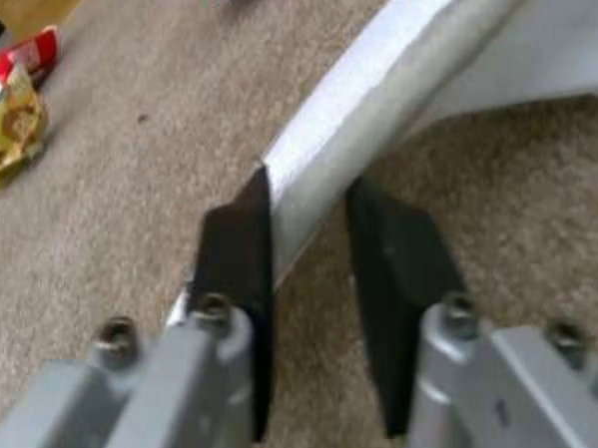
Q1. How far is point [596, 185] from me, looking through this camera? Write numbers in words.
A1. Fourteen centimetres

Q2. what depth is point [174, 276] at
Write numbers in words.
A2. Twenty-three centimetres

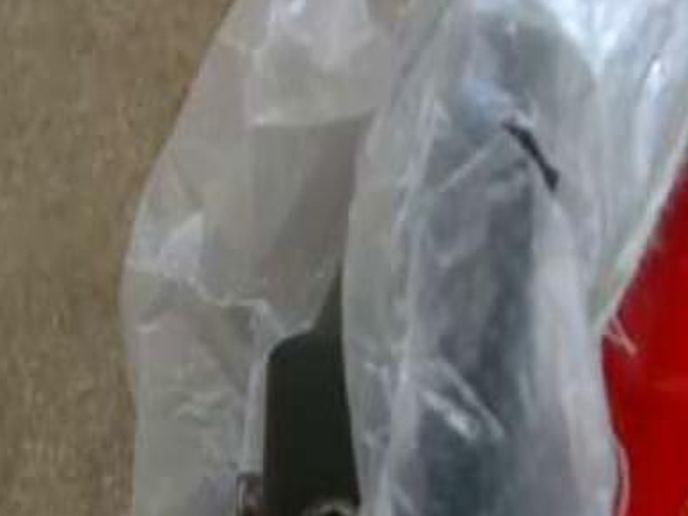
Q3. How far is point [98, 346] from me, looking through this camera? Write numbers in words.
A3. Thirty-six centimetres

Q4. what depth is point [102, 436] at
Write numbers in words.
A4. Thirty-five centimetres

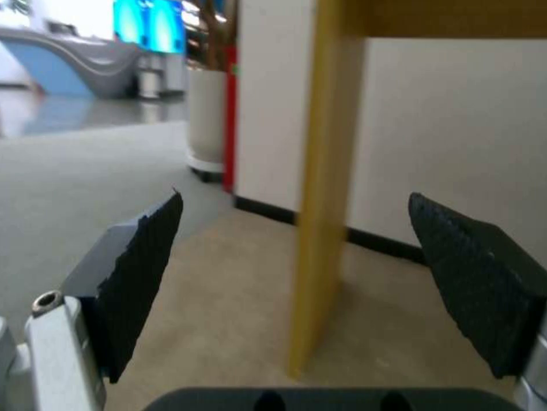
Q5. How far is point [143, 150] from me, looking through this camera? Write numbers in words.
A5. Two hundred twenty centimetres

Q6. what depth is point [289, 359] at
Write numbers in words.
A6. Fifty-nine centimetres

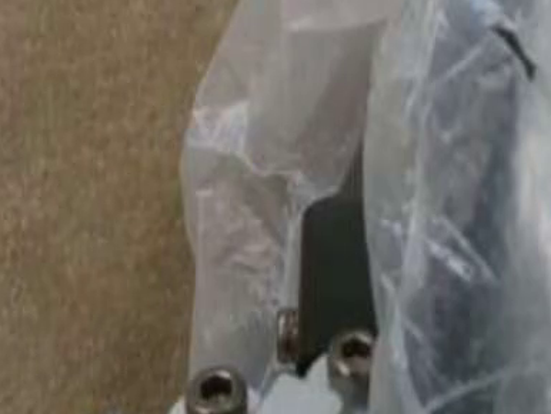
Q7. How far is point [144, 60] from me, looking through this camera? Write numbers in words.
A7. Thirty-six centimetres

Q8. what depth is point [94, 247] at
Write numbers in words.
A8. Thirty-three centimetres

